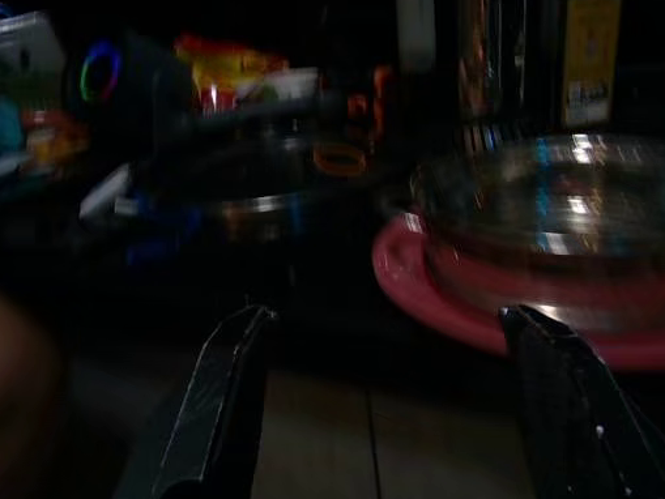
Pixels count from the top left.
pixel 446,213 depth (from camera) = 27.0 centimeters
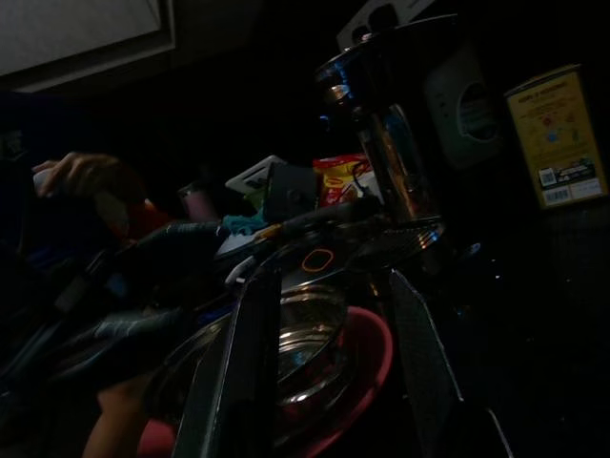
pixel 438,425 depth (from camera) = 6.7 centimeters
